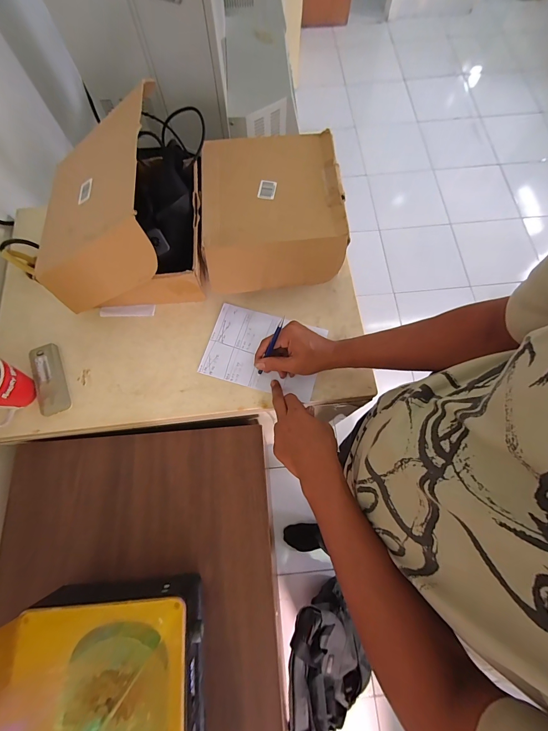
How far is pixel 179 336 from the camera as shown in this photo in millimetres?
591

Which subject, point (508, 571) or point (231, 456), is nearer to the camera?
point (508, 571)

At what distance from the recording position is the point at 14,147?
2.225 feet

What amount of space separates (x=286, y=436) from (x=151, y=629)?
0.312m

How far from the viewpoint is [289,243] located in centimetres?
52.7

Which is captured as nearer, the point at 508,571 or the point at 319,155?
the point at 508,571

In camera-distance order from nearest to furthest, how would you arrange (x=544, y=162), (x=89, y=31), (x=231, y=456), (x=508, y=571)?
(x=508, y=571), (x=231, y=456), (x=89, y=31), (x=544, y=162)

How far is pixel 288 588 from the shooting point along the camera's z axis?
113.2cm

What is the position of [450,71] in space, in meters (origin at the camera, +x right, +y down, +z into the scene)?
(1.133, -1.883, 2.002)

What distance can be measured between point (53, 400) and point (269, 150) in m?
0.591

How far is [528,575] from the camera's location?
0.195 m

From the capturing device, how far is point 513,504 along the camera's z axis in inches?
8.49

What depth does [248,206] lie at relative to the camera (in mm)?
560

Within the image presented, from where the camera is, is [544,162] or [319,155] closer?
[319,155]

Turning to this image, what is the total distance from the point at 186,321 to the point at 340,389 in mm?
316

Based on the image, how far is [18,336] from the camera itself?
558 millimetres

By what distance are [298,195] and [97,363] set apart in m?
0.476

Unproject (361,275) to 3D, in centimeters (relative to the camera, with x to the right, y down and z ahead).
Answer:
(49.7, -50.9, 177.5)

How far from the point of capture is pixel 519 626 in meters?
0.196

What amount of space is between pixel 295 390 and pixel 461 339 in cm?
26.8

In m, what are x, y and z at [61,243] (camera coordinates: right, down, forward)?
(-0.331, -0.189, 0.486)

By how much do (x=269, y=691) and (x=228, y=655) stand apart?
0.078m

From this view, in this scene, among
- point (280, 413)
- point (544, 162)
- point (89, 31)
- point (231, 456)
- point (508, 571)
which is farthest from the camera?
point (544, 162)
